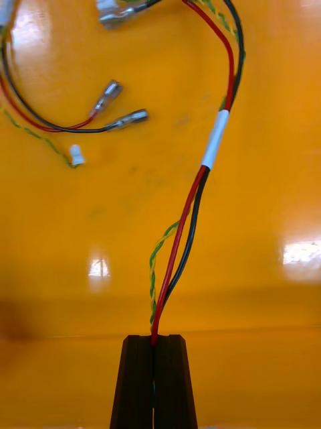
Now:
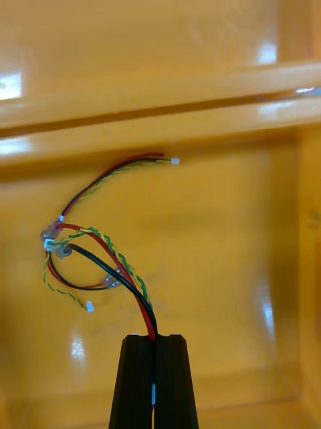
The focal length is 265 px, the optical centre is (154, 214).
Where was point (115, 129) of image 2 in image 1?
out of view
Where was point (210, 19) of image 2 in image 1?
out of view
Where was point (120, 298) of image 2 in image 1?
[132, 152]
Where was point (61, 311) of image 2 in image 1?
[35, 172]
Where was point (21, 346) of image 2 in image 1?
out of view
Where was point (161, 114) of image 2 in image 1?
out of view
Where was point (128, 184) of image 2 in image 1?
out of view
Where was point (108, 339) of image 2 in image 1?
[113, 223]
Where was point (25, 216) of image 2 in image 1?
out of view
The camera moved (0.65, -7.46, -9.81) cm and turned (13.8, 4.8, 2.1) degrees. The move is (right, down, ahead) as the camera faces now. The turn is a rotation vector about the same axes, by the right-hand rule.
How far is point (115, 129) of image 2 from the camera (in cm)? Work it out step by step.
Match in image 1: out of view, so can't triangulate
Depth ≈ 14.8 cm
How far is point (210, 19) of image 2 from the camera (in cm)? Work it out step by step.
Match in image 1: out of view, so can't triangulate
Depth ≈ 19.6 cm
